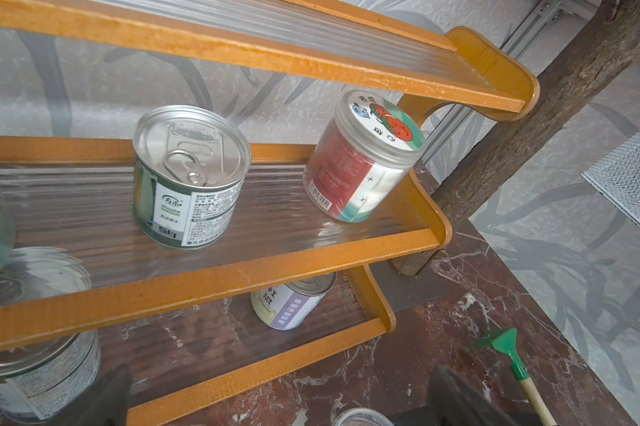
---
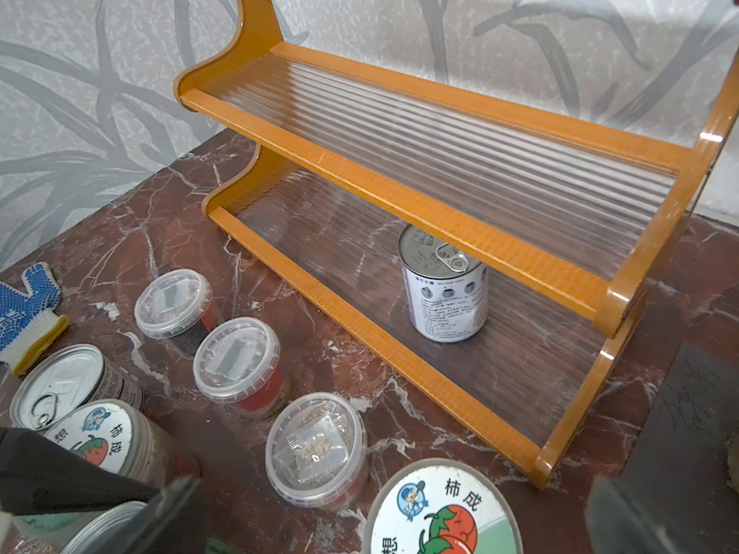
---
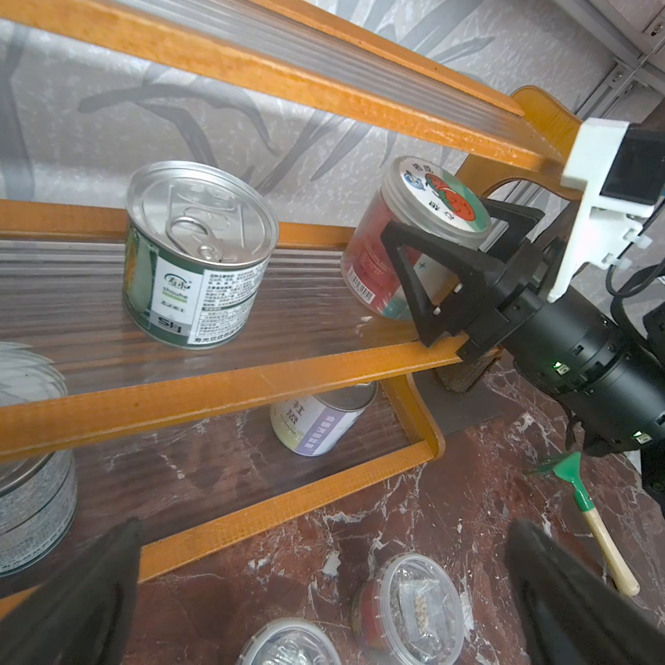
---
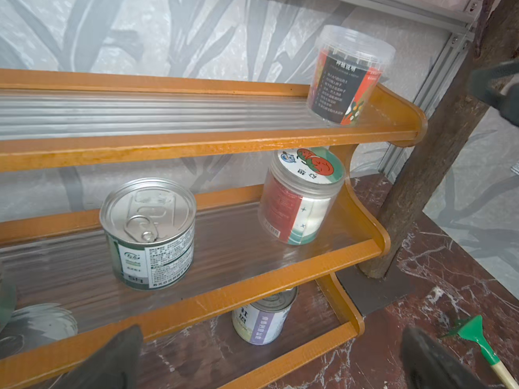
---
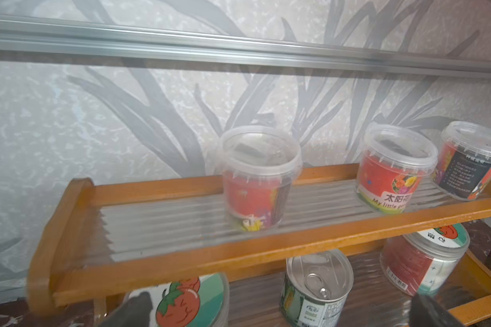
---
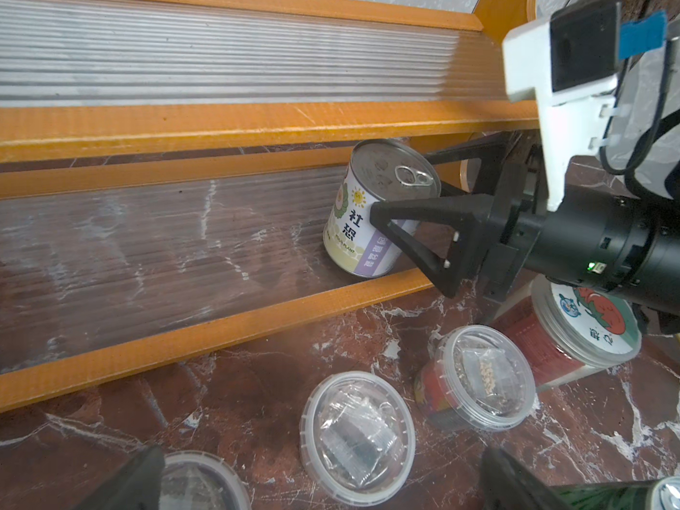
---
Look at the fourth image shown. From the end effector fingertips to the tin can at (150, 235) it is 14.9 centimeters.
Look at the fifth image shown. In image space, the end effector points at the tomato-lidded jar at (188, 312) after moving down.
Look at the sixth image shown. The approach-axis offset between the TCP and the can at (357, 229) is 19.7 centimeters.
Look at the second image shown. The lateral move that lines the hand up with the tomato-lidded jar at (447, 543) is 2.5 centimeters right.
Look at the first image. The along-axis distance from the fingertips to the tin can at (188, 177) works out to 10.9 centimeters.
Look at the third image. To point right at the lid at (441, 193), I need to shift 8.6 centimeters right and 5.0 centimeters up.
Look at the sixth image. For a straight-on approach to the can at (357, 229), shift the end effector 3.3 centimeters right and 0.3 centimeters up.
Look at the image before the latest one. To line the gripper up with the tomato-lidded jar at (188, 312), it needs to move 7.1 centimeters left.
